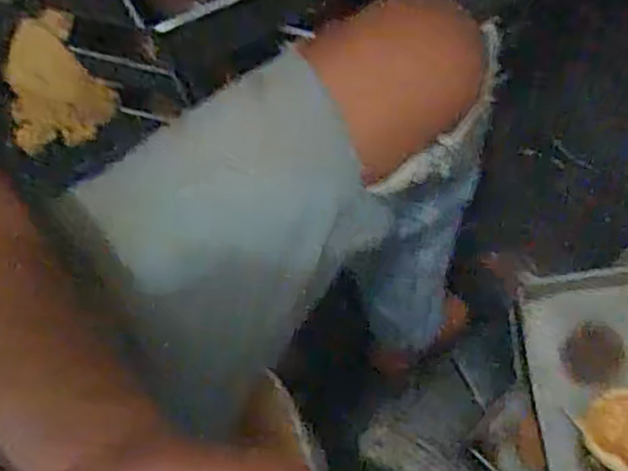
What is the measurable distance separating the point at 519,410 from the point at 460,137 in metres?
0.427

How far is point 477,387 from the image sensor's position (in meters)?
0.796

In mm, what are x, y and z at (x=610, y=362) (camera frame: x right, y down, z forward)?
(351, 150, 732)

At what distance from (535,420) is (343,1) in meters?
0.519

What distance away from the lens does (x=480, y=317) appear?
786 millimetres

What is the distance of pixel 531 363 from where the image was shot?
0.758 m

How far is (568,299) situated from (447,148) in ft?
1.191

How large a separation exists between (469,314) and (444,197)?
0.263 meters

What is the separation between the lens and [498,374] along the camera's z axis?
2.572 feet

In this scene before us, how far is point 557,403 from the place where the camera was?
743 mm

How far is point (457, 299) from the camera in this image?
0.788 m

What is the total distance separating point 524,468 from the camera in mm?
755

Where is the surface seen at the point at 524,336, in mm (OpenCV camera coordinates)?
(255, 121, 762)

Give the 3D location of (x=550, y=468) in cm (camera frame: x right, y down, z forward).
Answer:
(28.2, 27.8, 73.7)

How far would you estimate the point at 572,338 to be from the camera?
2.452 feet

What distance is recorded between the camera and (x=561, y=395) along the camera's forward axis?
0.743 m
